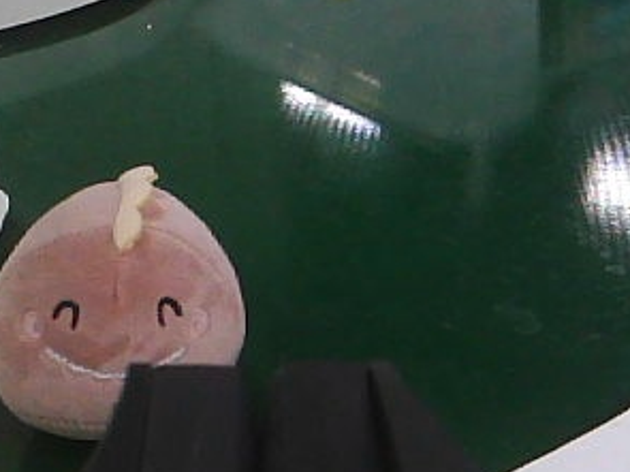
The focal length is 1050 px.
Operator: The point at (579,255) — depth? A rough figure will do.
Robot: Around 44cm.
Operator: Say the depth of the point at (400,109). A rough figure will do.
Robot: Around 57cm.
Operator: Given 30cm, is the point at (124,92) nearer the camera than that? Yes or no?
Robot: No.
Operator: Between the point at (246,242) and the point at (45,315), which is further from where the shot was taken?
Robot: The point at (246,242).
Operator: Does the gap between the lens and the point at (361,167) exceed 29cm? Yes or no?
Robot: Yes.
